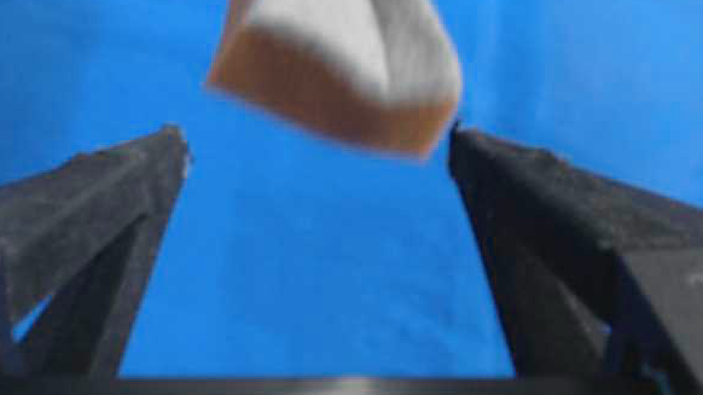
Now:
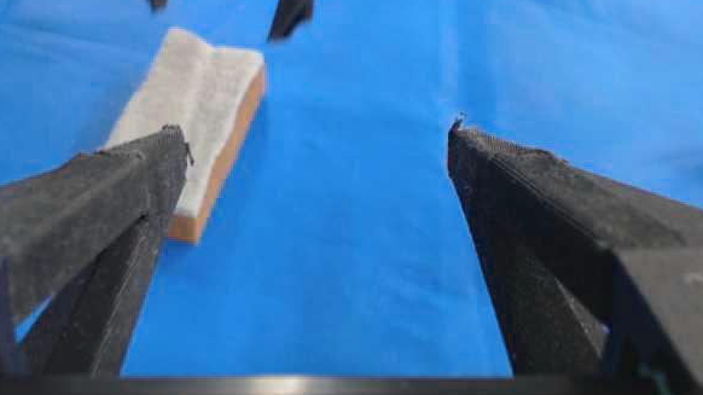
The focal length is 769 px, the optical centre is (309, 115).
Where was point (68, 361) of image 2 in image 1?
on the gripper
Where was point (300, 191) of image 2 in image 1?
[295, 186]
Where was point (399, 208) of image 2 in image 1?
[409, 212]
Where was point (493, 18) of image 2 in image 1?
out of view
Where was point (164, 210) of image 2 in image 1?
on the gripper
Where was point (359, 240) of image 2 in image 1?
[359, 252]
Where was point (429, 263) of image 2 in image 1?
[438, 285]
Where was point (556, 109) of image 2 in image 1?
[603, 91]
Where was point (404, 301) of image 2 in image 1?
[405, 331]
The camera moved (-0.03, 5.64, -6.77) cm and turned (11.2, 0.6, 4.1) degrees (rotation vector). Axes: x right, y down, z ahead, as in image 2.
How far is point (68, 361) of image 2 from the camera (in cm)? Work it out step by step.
Same point in image 1: it moves with the camera, so can't triangulate
Depth ≈ 12.4 cm
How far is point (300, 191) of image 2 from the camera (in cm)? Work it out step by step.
Same point in image 1: (295, 186)
Lens distortion: small
Corrected for the turn = (295, 186) rotated by (-11.2, -0.6, -4.1) degrees = (297, 343)
Parallax in y = 343 − 191 = 152 px
Pixels from centre = 343 − 115 = 228 px
Depth = (focal length × move down − pixels from centre × move ahead) / parallax = (769 × 5.64 − 228 × (-6.77)) / 152 = (4337.16 − (-1543.56)) / 152 = 5880.72 / 152 = 38.7 cm
